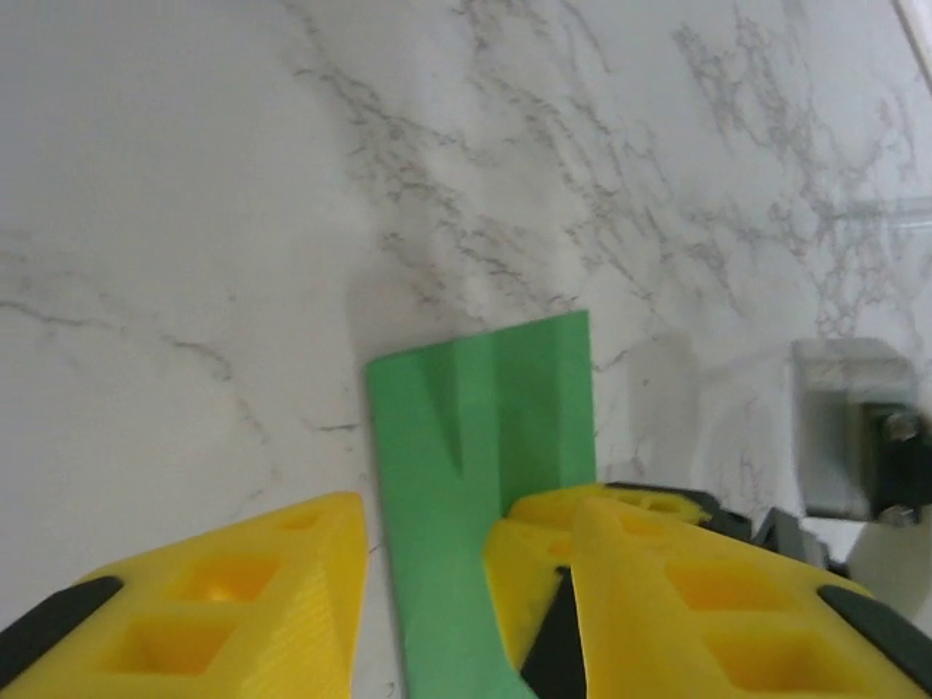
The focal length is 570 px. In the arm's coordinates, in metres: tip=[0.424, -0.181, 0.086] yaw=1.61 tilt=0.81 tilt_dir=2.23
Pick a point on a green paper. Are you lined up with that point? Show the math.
Green paper: at (484, 415)
Spot straight below the gripper: (292, 440)
Offset right in the picture ≈ 0.066 m
Offset up in the picture ≈ -0.001 m
Picture right, in the arm's axes = (cos(yaw), sin(yaw)) = (cos(1.61), sin(1.61)) = (-0.039, 0.999)
Picture up, in the arm's axes = (-sin(yaw), cos(yaw)) = (-0.999, -0.039)
Move = offset right × picture right + offset up × picture up = 0.066 × (-0.039, 0.999) + (-0.001) × (-0.999, -0.039) = (-0.002, 0.066) m
Goal = tip + move = (0.424, -0.181) + (-0.002, 0.066) = (0.422, -0.115) m
Length of the move = √((-0.002)² + 0.066²) = 0.066 m
Lined up (within 0.02 m)? 0.066 ≥ 0.02, so no
